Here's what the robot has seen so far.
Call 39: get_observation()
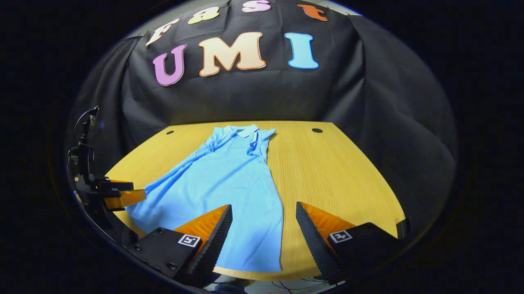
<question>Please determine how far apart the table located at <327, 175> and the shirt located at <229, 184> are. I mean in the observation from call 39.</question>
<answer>26.7 cm</answer>
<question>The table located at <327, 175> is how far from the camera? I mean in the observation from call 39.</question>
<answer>32.2 cm</answer>
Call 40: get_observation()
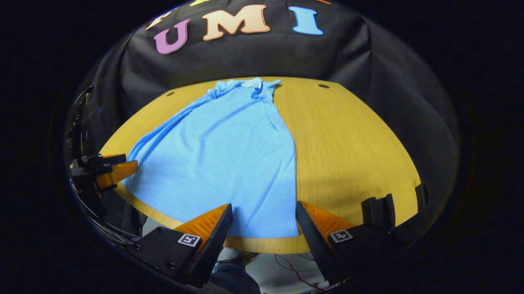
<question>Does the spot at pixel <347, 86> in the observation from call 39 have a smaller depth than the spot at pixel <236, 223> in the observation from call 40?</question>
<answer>no</answer>
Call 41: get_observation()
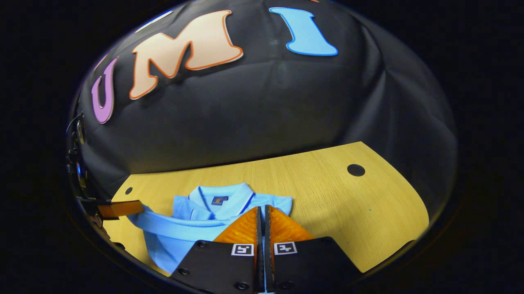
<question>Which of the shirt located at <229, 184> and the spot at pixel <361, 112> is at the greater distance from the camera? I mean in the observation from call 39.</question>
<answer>the spot at pixel <361, 112></answer>
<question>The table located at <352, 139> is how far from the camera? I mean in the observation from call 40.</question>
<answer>23.3 cm</answer>
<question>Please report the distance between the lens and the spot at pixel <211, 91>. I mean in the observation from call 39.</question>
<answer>62.5 cm</answer>
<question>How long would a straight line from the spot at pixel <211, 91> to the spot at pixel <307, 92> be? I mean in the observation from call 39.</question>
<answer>53.7 cm</answer>
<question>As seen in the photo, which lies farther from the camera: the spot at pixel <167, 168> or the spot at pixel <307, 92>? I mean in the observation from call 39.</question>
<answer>the spot at pixel <307, 92></answer>
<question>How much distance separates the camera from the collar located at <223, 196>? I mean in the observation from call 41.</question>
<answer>28.8 cm</answer>
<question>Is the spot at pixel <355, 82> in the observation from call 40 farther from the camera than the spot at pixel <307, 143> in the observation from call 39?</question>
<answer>yes</answer>
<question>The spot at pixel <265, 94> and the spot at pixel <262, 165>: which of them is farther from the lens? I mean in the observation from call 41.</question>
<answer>the spot at pixel <262, 165></answer>
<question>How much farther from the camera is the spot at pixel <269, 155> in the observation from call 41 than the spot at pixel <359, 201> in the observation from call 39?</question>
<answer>19.0 cm</answer>
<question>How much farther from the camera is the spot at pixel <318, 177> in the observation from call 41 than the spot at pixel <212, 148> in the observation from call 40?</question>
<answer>6.8 cm</answer>
